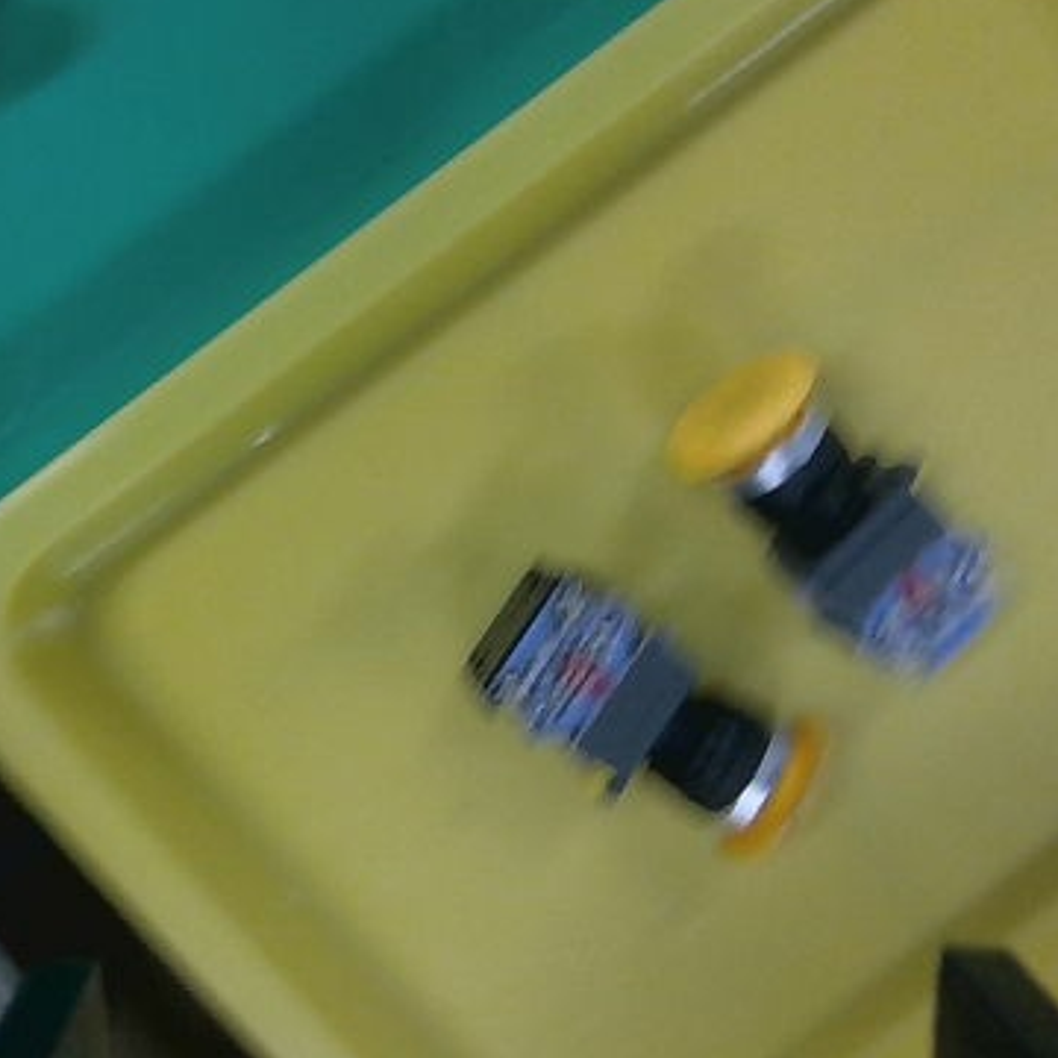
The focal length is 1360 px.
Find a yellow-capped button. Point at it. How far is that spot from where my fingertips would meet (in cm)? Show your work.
Where the fingertips would meet: at (515, 998), depth ≈ 16.0 cm
Yellow-capped button: at (736, 424), depth ≈ 30.6 cm
Forward = object depth - fingertip depth = 30.6 - 16.0 = 14.6 cm
Right of the fingertips ≈ 6.0 cm
Down from the fingertips ≈ -7.4 cm
Straight-line distance = √(forward² + right² + down²) = √(14.6² + 6.0² + (-7.4)²) = 17.4 cm
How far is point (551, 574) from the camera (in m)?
0.305
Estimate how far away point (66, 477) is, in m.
0.278
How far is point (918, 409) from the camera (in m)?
0.322
